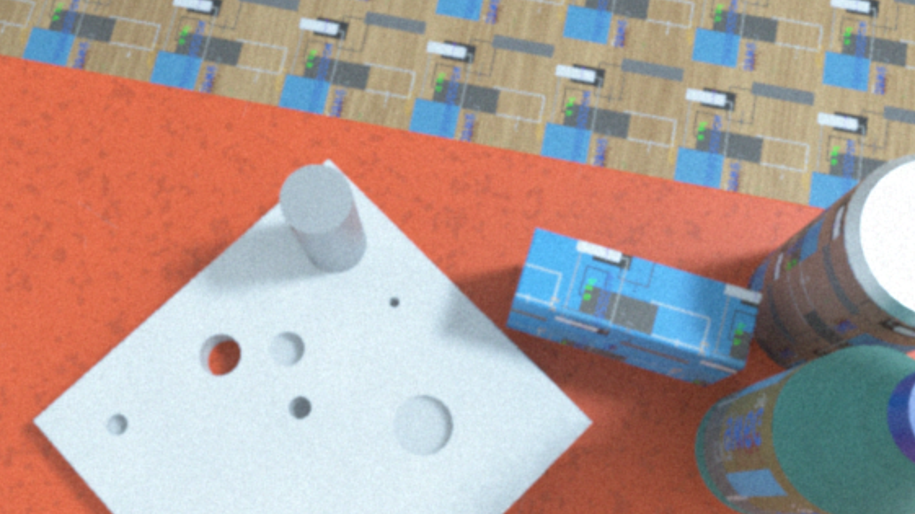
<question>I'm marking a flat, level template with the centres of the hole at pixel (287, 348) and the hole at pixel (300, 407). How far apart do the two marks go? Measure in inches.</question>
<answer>1.1 inches.</answer>
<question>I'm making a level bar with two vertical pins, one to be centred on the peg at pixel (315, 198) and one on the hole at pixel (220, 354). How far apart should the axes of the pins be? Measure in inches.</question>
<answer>2.9 inches.</answer>
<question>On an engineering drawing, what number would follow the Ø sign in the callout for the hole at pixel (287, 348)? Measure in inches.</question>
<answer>0.6 inches.</answer>
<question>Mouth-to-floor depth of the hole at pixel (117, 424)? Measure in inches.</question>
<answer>0.3 inches.</answer>
